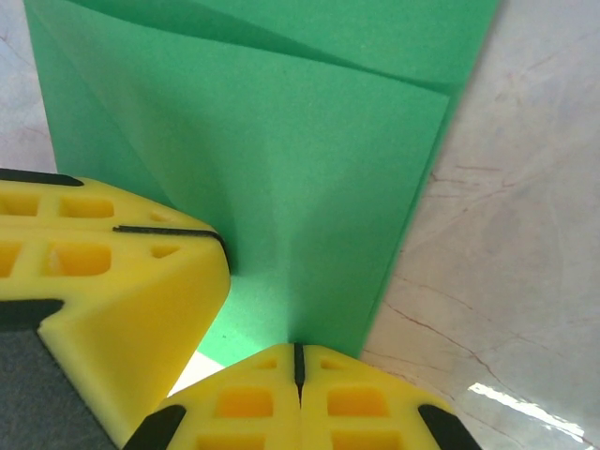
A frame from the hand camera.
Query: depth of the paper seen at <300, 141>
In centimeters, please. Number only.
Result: 6.5
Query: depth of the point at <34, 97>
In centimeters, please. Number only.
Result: 9.5
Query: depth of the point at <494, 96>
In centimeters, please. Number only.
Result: 5.0
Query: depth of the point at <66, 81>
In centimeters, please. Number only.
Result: 8.6
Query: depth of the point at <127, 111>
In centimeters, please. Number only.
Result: 8.1
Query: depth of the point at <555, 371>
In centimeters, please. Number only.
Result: 6.4
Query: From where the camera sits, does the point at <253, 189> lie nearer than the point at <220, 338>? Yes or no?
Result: yes
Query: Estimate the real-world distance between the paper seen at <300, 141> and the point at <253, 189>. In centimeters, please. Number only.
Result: 1.5
